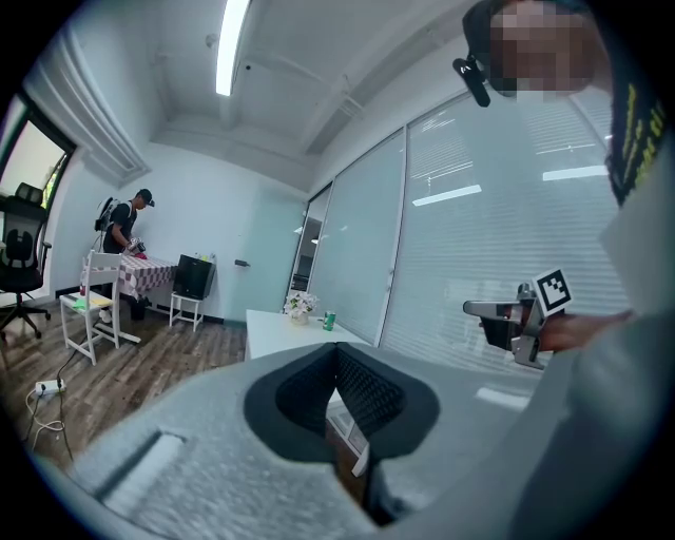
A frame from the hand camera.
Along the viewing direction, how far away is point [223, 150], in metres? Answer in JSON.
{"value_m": 2.022}
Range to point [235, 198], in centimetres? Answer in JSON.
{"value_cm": 219.3}
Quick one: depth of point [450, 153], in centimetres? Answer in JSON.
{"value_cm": 67.5}
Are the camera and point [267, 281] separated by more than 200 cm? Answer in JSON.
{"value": true}
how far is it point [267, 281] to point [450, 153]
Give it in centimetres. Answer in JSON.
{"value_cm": 271.6}
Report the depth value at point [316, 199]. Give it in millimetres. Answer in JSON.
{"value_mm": 2701}
